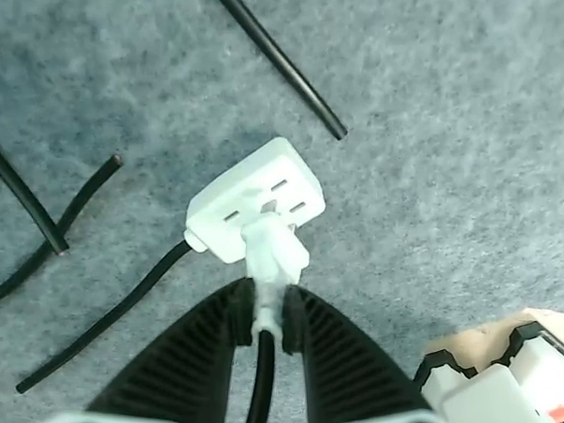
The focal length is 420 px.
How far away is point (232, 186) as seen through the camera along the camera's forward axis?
0.151 metres

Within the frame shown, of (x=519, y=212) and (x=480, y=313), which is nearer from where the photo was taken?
(x=519, y=212)

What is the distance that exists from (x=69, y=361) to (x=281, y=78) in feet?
0.571

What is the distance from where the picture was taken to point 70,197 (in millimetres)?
168

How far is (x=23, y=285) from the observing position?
18.9 cm

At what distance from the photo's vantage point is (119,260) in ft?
0.610

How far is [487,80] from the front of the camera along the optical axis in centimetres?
15.5

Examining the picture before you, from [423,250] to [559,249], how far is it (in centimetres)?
6.8

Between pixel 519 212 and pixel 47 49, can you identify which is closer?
pixel 47 49

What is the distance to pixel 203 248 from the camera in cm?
17.2

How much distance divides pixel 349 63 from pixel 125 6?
75 mm

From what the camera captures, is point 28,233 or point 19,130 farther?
point 28,233

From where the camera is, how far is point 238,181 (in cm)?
15.0

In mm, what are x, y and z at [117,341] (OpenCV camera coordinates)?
(-80, 63, 210)

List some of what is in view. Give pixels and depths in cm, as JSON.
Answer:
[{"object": "white multi-slot outlet block", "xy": [259, 190], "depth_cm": 15.0}]

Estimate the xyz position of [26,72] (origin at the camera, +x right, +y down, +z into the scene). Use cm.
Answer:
(-8.4, -4.6, 14.3)

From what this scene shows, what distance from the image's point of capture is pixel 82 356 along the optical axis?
0.700ft

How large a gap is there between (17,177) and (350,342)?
0.439 ft
